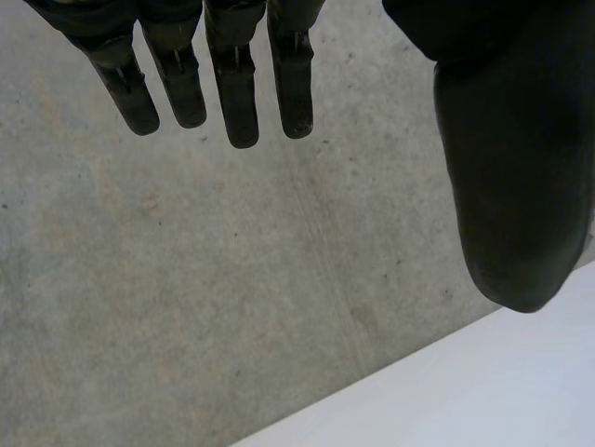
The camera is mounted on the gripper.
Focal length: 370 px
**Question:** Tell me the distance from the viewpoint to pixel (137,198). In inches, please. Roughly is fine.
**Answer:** It's 23 in away.

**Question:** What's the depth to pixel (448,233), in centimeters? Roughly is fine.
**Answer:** Its depth is about 73 cm.

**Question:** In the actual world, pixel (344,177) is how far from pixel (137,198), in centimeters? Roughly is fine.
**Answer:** I get 36 cm.

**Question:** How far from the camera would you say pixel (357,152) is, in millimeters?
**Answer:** I'd estimate 690 mm.

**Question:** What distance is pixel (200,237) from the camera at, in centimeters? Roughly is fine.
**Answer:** 60 cm from the camera.

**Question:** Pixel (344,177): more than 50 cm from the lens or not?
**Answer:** yes

